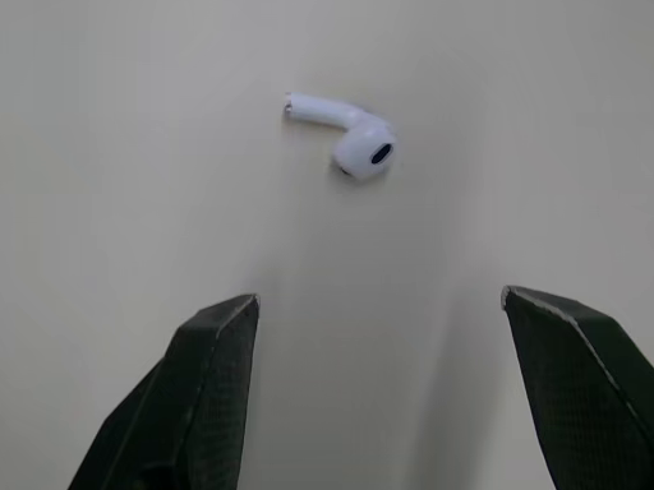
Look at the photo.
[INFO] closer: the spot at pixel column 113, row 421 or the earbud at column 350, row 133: the spot at pixel column 113, row 421
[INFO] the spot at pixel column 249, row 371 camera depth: 9.8 cm
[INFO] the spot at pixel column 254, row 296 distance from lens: 11.1 cm
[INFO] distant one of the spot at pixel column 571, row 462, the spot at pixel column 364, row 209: the spot at pixel column 364, row 209
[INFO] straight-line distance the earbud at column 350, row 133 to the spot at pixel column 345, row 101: 0.9 cm
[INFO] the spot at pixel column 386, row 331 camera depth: 12.8 cm
